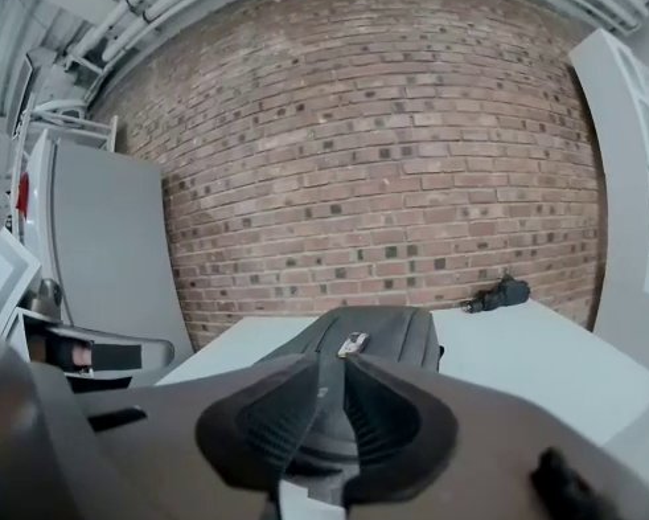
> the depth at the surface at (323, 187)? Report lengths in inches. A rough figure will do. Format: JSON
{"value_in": 28}
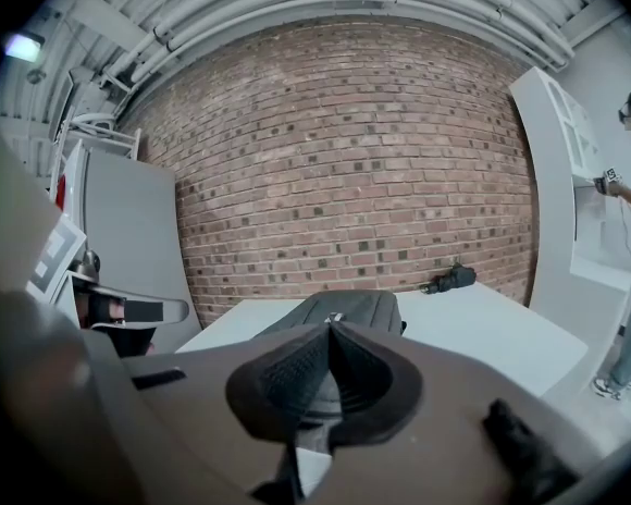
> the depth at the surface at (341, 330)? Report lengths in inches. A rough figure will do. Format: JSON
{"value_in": 4}
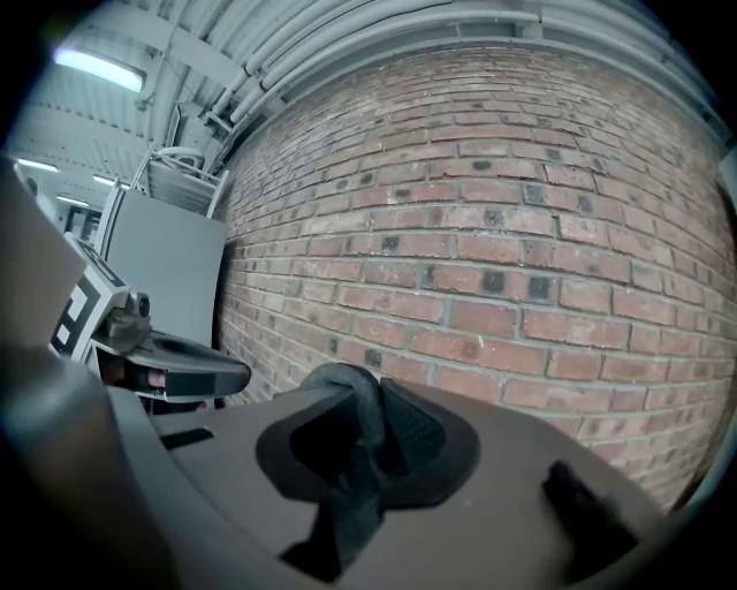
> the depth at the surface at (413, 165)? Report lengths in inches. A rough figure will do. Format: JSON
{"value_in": 13}
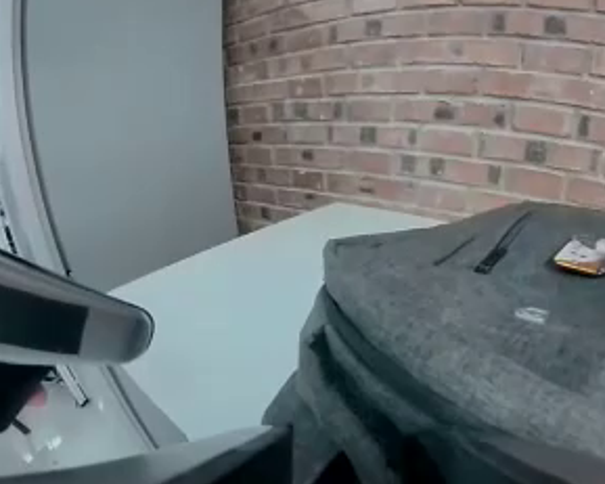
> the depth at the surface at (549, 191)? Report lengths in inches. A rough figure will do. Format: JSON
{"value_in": 19}
